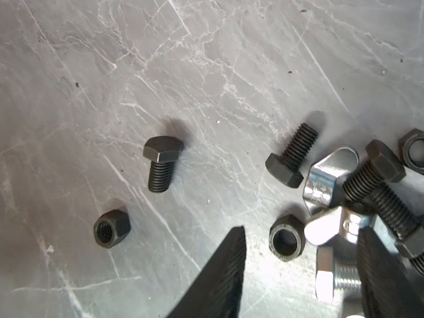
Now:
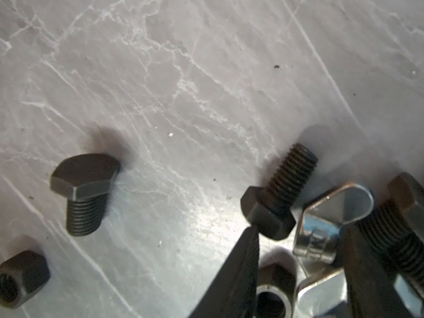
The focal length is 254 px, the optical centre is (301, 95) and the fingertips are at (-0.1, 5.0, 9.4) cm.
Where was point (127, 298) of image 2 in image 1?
[184, 245]
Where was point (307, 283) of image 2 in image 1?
[311, 219]
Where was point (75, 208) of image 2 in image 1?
[156, 169]
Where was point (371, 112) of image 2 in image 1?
[355, 101]
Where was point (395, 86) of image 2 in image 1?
[371, 81]
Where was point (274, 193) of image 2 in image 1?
[288, 155]
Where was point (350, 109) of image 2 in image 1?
[340, 99]
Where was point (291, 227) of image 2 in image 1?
[300, 180]
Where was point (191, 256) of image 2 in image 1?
[230, 211]
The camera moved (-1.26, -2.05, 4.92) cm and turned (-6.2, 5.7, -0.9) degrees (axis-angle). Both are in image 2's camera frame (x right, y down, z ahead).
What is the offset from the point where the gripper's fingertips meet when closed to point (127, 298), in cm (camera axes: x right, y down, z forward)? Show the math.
Same point in image 1: (184, 245)
Lens distortion: small
Corrected for the turn = (184, 245) rotated by (6.2, -5.7, 0.9) degrees = (157, 215)
Parallax in y = 215 − 298 = -83 px
Pixels from centre = 215 − 95 = 120 px
Depth = (focal length × move down − pixels from centre × move ahead) / parallax = (254 × (-2.05) − 120 × 4.92) / (-83) = (-520.7 − 590.4) / (-83) = -1111.1 / (-83) = 13.4 cm
Right of the camera ≈ -9.2 cm
Down from the camera ≈ 10.1 cm
Offset = (right, down, depth) − fingertips = (-9.2, 10.1, 13.4) − (-0.1, 5.0, 9.4) = (-9.1, 5.1, 4.0) cm
Between the fingers? no
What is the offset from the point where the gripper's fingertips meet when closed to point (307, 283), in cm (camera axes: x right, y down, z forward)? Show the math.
Same point in image 1: (311, 219)
Lens distortion: small
Corrected for the turn = (311, 219) rotated by (6.2, -5.7, 0.9) degrees = (284, 187)
Parallax in y = 187 − 283 = -96 px
Pixels from centre = 187 − 95 = 92 px
Depth = (focal length × move down − pixels from centre × move ahead) / parallax = (254 × (-2.05) − 92 × 4.92) / (-96) = (-520.7 − 452.64) / (-96) = -973.34 / (-96) = 10.1 cm
Right of the camera ≈ 0.2 cm
Down from the camera ≈ 7.0 cm
Offset = (right, down, depth) − fingertips = (0.2, 7.0, 10.1) − (-0.1, 5.0, 9.4) = (0.3, 2.0, 0.7) cm
Between the fingers? no
